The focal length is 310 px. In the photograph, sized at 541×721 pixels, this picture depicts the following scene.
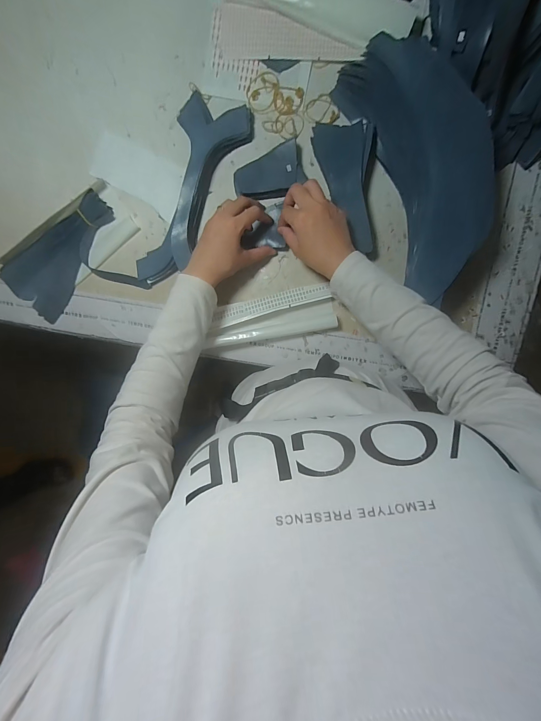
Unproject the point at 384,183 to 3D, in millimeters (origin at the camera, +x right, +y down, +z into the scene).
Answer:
(164, -254, 442)

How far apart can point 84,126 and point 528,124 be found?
0.609m

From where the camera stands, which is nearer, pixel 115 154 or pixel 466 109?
pixel 466 109

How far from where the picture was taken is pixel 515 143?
0.411 m

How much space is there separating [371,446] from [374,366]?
0.294 metres

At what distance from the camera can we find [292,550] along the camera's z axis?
15.1cm

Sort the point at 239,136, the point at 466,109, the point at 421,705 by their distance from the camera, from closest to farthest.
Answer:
the point at 421,705 < the point at 466,109 < the point at 239,136

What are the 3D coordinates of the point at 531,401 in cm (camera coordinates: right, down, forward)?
(23.1, 3.6, 27.3)

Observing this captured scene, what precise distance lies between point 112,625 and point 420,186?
49.4 centimetres

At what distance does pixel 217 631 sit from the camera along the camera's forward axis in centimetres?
13.1

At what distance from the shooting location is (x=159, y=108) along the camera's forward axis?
1.470 ft

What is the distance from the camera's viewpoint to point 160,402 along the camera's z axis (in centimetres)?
35.8

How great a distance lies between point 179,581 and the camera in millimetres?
154

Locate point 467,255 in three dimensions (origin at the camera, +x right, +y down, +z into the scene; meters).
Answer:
(0.232, -0.123, 0.362)

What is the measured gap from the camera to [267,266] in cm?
46.5

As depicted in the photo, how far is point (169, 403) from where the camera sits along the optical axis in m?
0.367

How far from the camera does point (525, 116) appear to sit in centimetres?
38.6

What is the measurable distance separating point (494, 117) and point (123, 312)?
0.589 m

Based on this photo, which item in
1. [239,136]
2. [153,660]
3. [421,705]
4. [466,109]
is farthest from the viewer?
[239,136]

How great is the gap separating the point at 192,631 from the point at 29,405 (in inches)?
85.93

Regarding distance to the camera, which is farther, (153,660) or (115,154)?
(115,154)

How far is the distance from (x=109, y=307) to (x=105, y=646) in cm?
43.9
